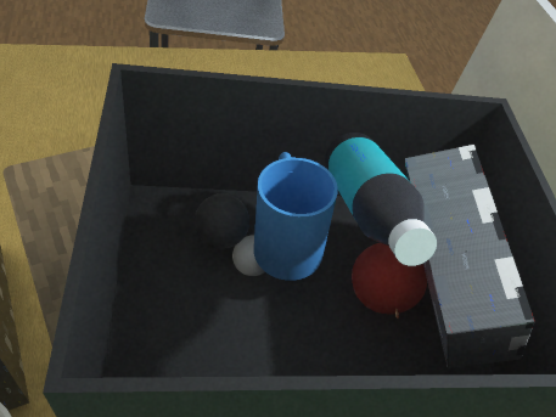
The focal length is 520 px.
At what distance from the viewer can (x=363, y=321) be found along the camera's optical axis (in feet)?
1.80

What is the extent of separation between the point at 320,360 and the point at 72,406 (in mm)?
257

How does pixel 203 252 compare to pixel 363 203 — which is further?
pixel 203 252

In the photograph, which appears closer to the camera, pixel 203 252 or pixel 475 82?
pixel 203 252

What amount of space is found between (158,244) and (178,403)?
257 mm

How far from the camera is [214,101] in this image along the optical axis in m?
0.51

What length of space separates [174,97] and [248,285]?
0.21 metres

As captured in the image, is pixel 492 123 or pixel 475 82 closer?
pixel 492 123

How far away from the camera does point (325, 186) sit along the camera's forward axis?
483 millimetres

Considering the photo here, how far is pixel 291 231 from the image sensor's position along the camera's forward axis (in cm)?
45.1

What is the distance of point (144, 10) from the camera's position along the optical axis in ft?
7.82

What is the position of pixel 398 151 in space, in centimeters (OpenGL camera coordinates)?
(13.7, 6.5, -58.9)

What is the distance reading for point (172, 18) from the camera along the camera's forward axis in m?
1.61

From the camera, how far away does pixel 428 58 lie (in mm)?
2519

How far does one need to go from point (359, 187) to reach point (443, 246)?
9.1 centimetres

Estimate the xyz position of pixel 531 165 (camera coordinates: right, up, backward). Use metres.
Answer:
(0.238, 0.040, -0.489)

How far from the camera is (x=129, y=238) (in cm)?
56.3
